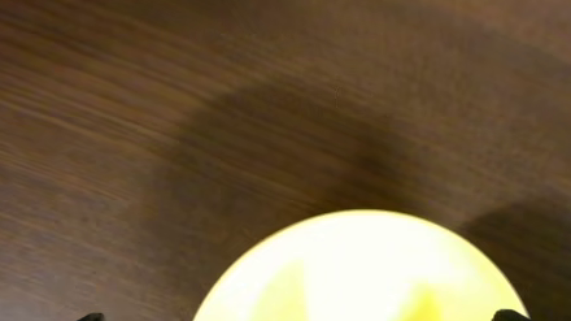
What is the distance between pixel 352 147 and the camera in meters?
0.185

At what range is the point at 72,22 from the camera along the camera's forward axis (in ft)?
0.617

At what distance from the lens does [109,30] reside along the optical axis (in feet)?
0.616

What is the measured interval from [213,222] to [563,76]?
6.68 inches

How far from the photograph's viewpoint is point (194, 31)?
18.7 cm

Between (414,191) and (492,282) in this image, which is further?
(414,191)

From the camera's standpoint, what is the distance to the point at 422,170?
0.605 ft

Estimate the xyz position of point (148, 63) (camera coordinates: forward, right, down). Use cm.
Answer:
(18.7, -5.9, -4.2)

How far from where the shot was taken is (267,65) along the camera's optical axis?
0.612ft

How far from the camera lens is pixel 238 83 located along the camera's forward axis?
18.6cm

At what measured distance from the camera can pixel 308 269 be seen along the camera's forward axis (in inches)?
7.14

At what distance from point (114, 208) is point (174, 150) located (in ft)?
0.119

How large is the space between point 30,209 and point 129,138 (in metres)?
0.053

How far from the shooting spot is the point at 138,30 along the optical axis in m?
0.188

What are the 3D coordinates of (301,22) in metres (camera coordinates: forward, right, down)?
(0.187, 0.007, -0.060)

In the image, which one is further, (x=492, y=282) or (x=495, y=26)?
(x=495, y=26)

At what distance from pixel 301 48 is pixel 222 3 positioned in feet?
0.129

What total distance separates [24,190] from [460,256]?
18.2cm

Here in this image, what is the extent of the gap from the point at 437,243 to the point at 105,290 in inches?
5.55

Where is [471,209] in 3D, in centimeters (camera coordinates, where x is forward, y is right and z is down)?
(18.4, 8.3, 2.2)

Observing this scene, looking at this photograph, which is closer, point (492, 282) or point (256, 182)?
point (492, 282)
